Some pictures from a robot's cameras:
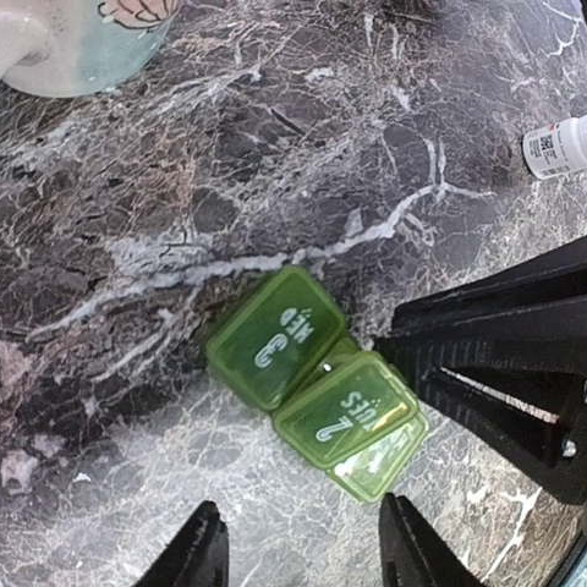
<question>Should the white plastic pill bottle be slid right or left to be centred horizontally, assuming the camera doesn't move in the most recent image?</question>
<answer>left</answer>
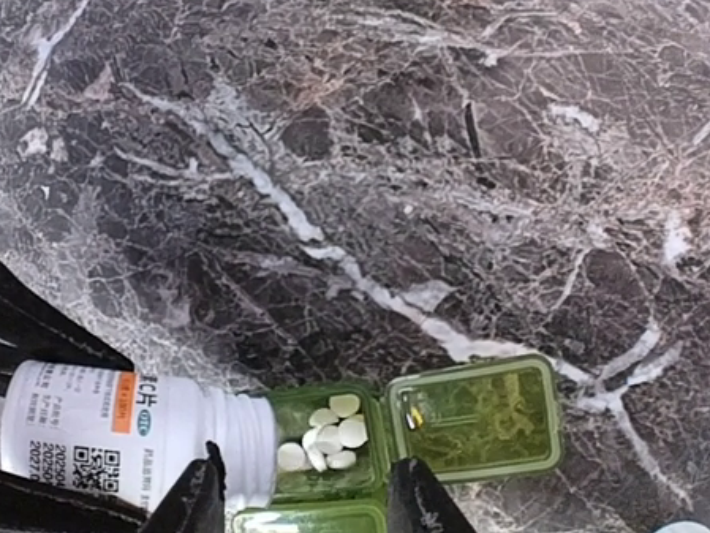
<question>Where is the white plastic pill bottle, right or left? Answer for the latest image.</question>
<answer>left</answer>
